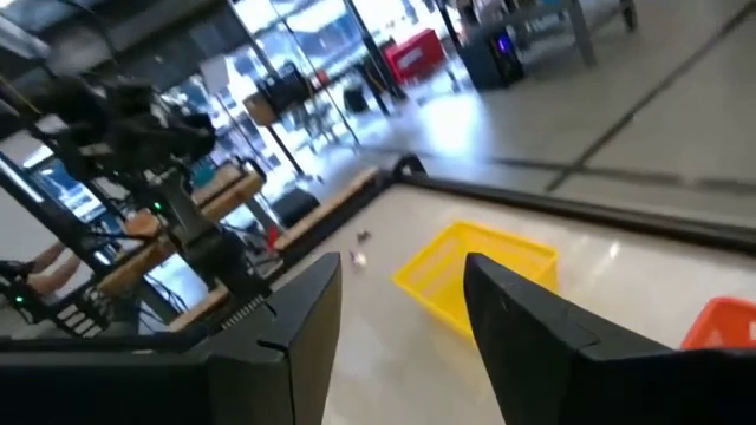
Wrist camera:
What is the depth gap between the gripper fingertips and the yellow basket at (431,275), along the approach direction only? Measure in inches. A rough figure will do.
It's 11 in.
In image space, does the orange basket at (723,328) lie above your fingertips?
No.
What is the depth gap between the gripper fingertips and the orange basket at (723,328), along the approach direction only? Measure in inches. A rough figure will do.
It's 4 in.
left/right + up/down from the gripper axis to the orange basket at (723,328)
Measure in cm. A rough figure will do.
The alignment correction needed for the orange basket at (723,328) in the tool frame is 20 cm to the right and 10 cm down.
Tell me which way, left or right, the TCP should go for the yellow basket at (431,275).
I'm going with right.
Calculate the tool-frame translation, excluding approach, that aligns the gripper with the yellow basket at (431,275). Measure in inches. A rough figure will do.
Move the gripper 2 in to the right and 6 in down.
